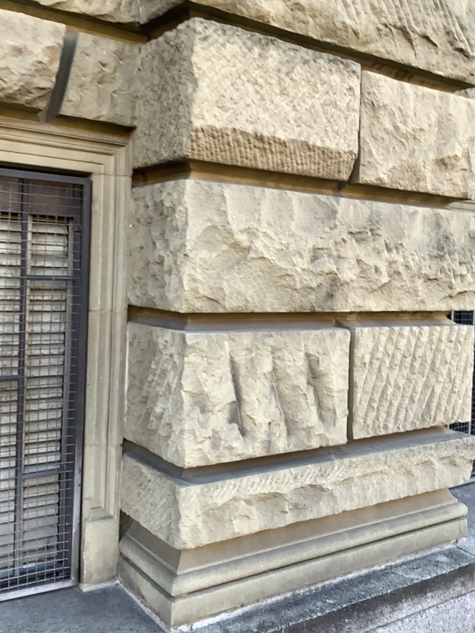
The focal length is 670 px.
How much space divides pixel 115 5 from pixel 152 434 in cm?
153

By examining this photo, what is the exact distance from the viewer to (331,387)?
2.57 meters

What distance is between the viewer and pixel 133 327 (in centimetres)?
245

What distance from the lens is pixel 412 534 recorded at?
291 centimetres

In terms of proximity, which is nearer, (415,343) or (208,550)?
(208,550)

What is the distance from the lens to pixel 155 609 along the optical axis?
7.63ft

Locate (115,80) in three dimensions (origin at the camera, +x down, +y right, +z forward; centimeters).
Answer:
(-85, -44, 238)

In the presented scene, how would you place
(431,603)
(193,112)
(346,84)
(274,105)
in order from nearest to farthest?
(193,112) < (274,105) < (346,84) < (431,603)

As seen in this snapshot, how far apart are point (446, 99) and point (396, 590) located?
2.06m

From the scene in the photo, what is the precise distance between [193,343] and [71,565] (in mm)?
1085

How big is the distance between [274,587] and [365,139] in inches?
68.2

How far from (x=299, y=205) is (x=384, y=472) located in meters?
1.15

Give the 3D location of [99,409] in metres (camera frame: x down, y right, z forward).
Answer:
(0.35, -0.53, 2.58)

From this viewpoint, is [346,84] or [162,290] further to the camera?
[346,84]

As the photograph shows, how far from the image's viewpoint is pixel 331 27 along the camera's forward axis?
245 centimetres

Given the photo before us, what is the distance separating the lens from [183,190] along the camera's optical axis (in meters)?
2.21

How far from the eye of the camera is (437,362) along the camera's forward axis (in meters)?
2.94

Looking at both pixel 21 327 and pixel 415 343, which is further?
pixel 415 343

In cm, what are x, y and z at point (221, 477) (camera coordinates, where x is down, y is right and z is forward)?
(56, -5, 233)

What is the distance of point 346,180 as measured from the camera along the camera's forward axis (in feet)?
8.43

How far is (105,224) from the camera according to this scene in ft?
8.22

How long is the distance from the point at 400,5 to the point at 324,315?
50.9 inches

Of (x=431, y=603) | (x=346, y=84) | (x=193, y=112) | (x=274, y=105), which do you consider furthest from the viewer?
(x=431, y=603)
